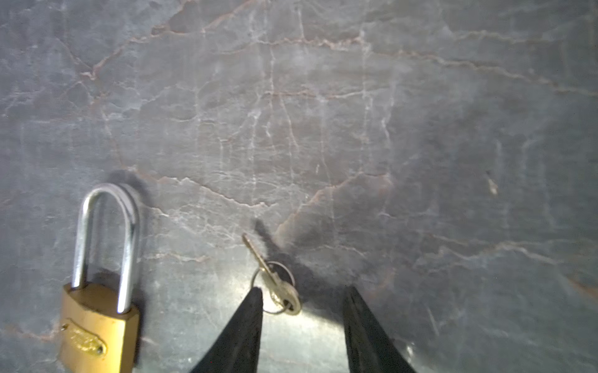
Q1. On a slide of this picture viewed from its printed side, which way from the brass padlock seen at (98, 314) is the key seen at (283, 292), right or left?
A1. right

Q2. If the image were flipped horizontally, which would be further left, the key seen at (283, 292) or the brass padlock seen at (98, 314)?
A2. the key

